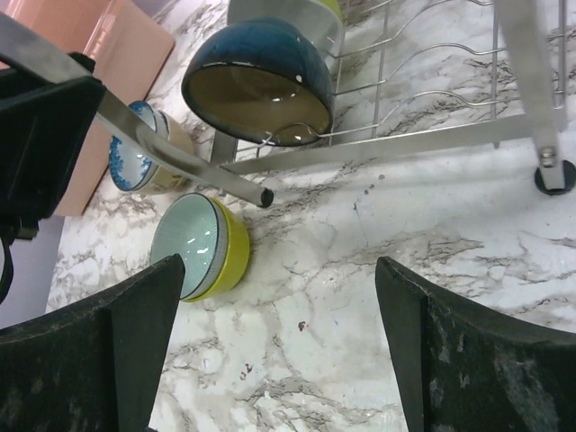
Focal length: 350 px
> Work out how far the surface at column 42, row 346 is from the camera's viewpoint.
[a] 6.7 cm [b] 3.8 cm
a
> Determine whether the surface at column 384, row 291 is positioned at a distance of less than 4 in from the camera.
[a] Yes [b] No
b
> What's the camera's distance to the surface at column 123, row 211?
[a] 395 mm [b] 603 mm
b
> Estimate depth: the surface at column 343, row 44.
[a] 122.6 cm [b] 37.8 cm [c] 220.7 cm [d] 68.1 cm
b
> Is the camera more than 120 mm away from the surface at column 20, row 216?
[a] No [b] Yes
b
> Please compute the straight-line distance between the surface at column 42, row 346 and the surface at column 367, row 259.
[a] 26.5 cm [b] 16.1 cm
a
